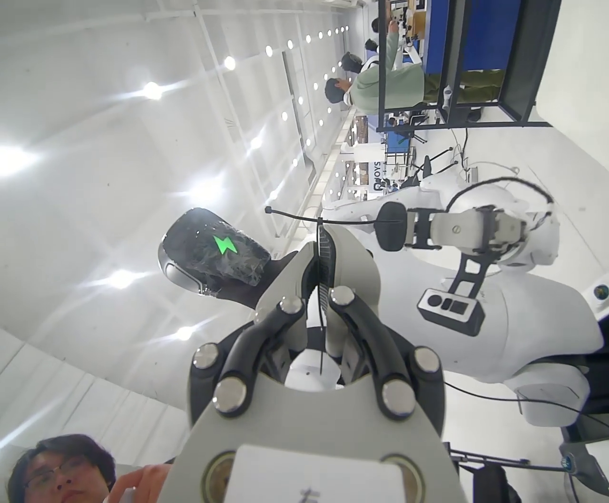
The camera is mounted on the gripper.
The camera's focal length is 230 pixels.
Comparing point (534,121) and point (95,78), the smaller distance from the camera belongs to point (534,121).
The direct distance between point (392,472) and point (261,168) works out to 5.58 m.
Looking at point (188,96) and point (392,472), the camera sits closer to point (392,472).
